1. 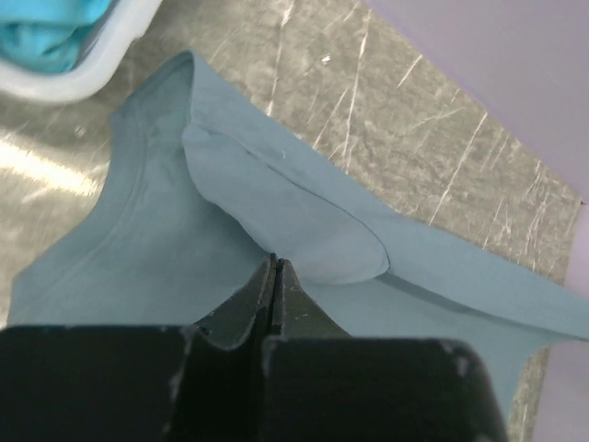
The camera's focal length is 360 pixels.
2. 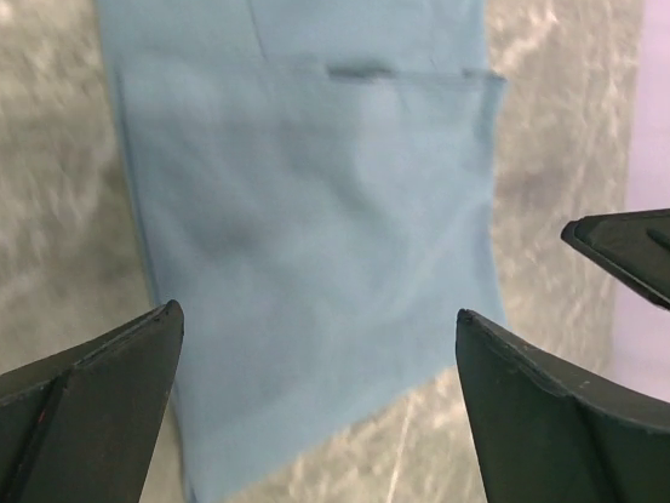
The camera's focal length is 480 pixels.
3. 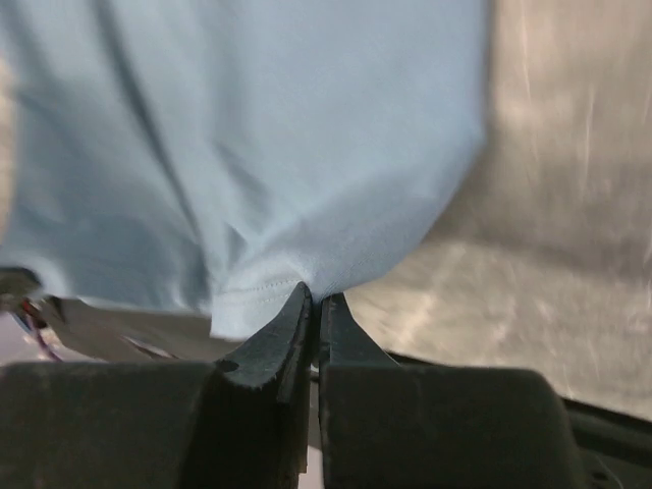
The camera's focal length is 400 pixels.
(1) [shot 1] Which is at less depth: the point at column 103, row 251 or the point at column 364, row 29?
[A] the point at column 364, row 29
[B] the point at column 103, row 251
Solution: B
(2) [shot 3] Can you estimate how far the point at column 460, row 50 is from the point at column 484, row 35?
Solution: 0.8 cm.
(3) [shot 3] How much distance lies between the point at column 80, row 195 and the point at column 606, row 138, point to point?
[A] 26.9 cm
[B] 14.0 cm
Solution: A
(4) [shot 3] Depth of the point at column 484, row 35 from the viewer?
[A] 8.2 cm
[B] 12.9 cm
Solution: B
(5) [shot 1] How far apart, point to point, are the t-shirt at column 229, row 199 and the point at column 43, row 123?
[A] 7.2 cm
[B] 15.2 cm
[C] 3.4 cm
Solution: B
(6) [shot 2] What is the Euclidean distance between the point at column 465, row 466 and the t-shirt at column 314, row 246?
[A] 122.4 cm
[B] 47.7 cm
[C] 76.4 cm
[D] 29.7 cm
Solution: D
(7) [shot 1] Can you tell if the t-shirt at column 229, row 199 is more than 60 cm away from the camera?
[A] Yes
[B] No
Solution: B
